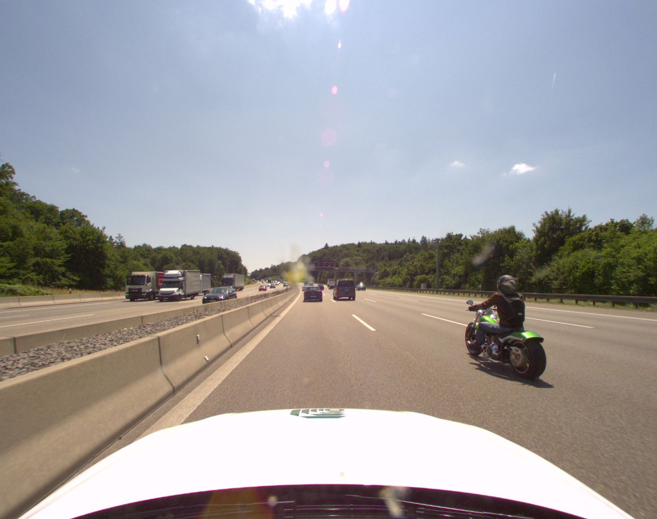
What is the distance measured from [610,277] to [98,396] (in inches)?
1304

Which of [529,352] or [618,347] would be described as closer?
[529,352]

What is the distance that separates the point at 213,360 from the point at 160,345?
201 cm

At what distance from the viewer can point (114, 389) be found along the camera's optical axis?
11.2ft

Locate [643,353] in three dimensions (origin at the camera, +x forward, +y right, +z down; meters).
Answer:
(7.10, 6.51, 1.96)

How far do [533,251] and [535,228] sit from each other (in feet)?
9.35

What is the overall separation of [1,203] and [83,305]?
1130 inches

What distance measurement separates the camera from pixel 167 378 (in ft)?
14.6

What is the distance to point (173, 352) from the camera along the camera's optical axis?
16.2ft

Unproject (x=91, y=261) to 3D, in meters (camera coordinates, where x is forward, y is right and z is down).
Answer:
(59.37, -43.83, 0.48)

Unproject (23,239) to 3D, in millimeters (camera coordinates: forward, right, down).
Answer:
(40359, -38649, -2513)

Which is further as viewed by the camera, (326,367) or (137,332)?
(137,332)

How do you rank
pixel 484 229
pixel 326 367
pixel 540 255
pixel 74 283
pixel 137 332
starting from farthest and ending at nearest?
1. pixel 74 283
2. pixel 484 229
3. pixel 540 255
4. pixel 137 332
5. pixel 326 367

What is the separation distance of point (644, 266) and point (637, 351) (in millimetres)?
22110

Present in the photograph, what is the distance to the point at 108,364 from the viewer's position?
334 centimetres

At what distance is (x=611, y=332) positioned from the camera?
10.0m

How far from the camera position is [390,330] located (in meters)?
10.9

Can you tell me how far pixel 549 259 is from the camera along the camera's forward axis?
35764 millimetres

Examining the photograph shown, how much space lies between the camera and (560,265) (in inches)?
1295

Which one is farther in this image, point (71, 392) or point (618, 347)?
point (618, 347)

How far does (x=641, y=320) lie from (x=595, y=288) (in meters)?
17.6

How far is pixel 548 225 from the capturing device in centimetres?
3743

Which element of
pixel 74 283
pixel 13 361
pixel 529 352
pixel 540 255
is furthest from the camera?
pixel 74 283
